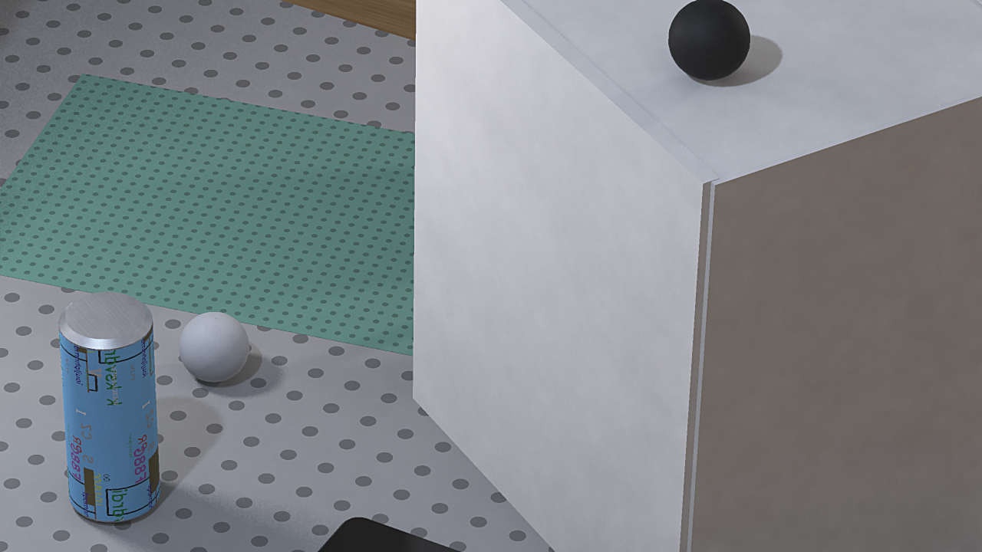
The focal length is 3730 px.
Q1. Give the depth of pixel (x=937, y=276) relative to the camera. I need it in feet. Number only.
A1. 6.6

Q2. which is nearer, the can at (x=110, y=406) or pixel (x=254, y=118)
A2. can at (x=110, y=406)

Q3. Guess how far the ball at (x=709, y=39) is from the lens. I need it in feet. Number only.
A3. 6.3

Q4. Say the depth of pixel (x=70, y=356). I need it in feet. Number only.
A4. 6.9

Q5. I want to know how far pixel (x=777, y=468) is from the camera. I need it in feet. Number only.
A5. 6.6

Q6. I want to know how far the can at (x=110, y=406) is from the ball at (x=709, y=39). I need it in feet. Number only.
A6. 1.4

Q7. quick q: pixel (x=575, y=327) under 14 ft from the cam?
A7. Yep.

